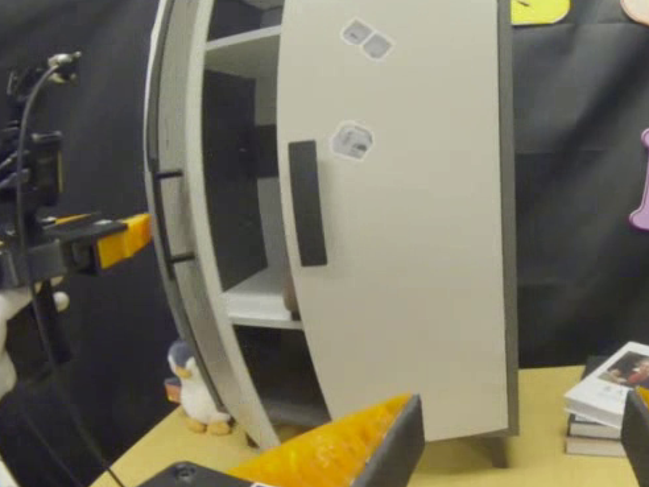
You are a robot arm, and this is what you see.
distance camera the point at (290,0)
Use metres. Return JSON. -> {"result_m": 0.423}
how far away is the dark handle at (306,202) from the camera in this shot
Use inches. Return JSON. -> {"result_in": 18.2}
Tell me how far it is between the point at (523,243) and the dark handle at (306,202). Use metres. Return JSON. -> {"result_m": 0.704}
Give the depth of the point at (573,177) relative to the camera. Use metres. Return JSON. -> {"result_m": 0.876}
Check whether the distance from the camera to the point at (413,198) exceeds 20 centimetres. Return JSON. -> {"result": true}
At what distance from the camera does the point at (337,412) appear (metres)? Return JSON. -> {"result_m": 0.547}
